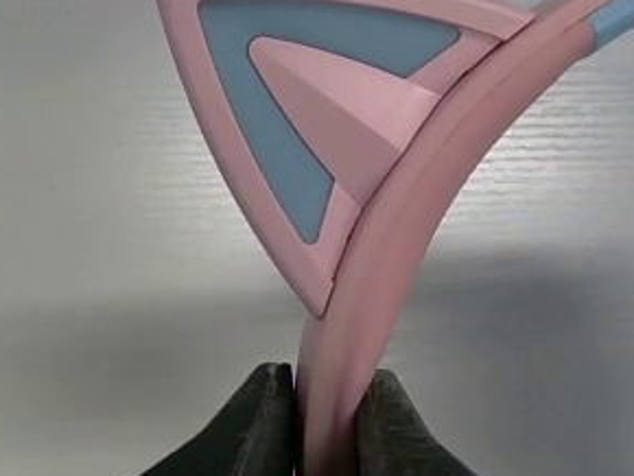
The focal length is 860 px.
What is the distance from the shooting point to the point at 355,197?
0.391 feet

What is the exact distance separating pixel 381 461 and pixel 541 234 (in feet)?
0.58

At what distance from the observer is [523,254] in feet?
0.85

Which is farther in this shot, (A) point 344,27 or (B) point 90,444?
(B) point 90,444

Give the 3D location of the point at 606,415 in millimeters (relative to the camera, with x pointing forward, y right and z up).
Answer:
(257, 89, -55)

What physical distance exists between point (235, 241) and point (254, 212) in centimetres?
12.6

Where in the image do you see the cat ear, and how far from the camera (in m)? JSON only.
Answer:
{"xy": [311, 103], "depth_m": 0.117}

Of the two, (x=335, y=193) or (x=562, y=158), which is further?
(x=562, y=158)

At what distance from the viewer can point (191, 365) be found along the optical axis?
0.779ft

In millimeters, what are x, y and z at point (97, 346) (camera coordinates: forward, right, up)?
(234, -59, -30)

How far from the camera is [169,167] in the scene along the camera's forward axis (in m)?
0.24

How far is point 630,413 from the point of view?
258 mm

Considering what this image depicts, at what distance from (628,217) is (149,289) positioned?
150 millimetres

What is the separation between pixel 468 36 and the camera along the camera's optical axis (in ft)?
0.38

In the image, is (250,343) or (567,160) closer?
(250,343)

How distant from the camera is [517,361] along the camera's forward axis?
0.25 metres

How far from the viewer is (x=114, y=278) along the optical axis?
237mm
